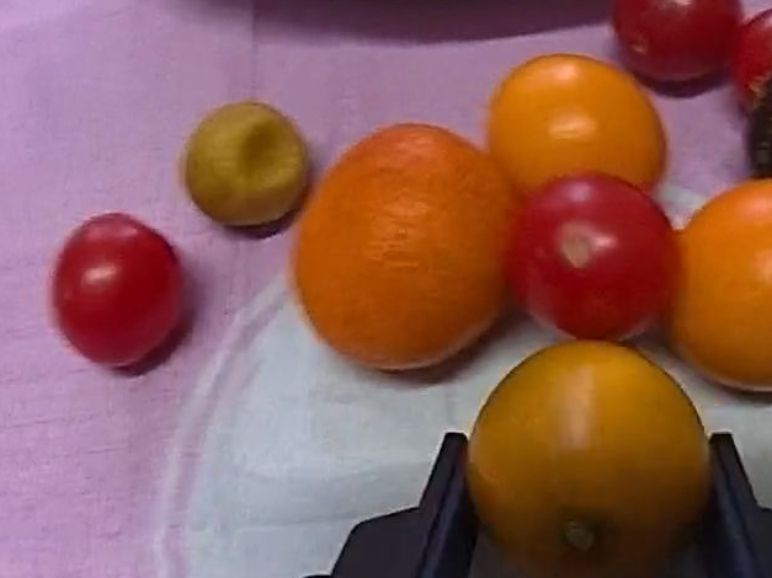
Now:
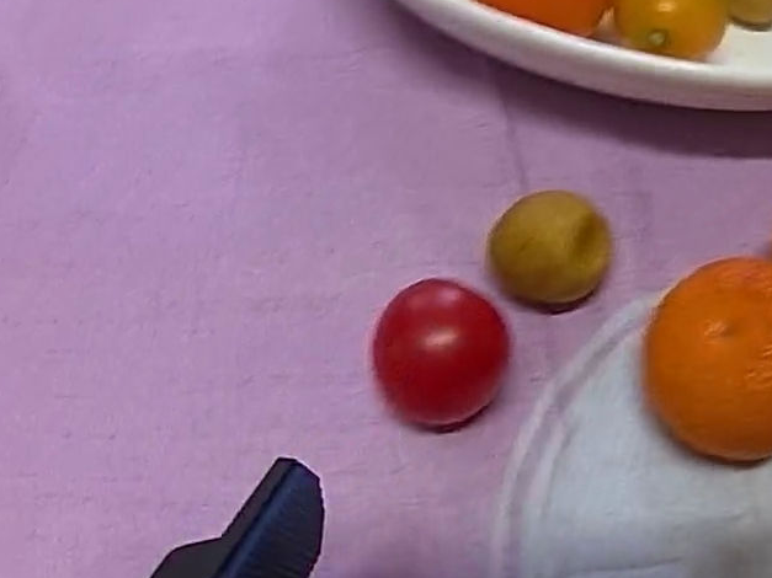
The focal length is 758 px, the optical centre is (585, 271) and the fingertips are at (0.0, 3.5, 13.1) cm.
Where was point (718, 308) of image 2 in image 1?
[346, 199]
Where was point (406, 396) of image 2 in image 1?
[85, 339]
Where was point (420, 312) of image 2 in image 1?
[75, 250]
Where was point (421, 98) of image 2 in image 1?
[182, 34]
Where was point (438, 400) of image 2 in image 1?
[110, 340]
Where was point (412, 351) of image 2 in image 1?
[76, 291]
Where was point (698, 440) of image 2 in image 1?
[358, 357]
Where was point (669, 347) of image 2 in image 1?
[309, 252]
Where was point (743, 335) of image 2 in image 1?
[367, 222]
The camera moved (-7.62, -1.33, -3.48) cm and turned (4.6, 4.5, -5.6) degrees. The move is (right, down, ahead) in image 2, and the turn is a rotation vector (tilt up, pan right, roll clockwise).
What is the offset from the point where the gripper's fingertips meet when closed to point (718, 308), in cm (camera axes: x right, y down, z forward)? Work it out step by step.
Match in image 1: (346, 199)
Lens distortion: small
With the camera's turn undone = (346, 199) rotated by (-4.6, -4.5, 5.6) degrees = (286, 232)
Disparity in x = 286 − 718 = -432 px
Pixels from centre = 286 − 585 = -299 px
Depth = (focal length × move right − pixels from centre × move ahead) ÷ disparity = (758 × (-7.62) − (-299) × (-3.48)) ÷ (-432) = (-5775.96 − 1040.52) ÷ (-432) = -6816.48 ÷ (-432) = 15.8 cm
Right of the camera = (x − centre x) × depth ÷ focal length = (718 − 585) × 15.8 ÷ 758 = 2.8 cm
Down from the camera = (y − centre y) × depth ÷ focal length = (308 − 271) × 15.8 ÷ 758 = 0.8 cm
From the fingertips = (right, down, depth) − fingertips = (2.8, 0.8, 15.8) − (0.0, 3.5, 13.1) = (2.8, -2.7, 2.7) cm
Between the fingers? no
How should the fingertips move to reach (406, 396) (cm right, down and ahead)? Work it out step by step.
Match in image 1: (85, 339)
Lens distortion: too large to triangulate
Depth ≈ 15.1 cm
Right of the camera ≈ -3.7 cm
Down from the camera ≈ 2.6 cm
From the fingertips = (right, down, depth) − fingertips = (-3.7, 2.6, 15.1) − (0.0, 3.5, 13.1) = (-3.7, -0.9, 2.0) cm
Between the fingers? no
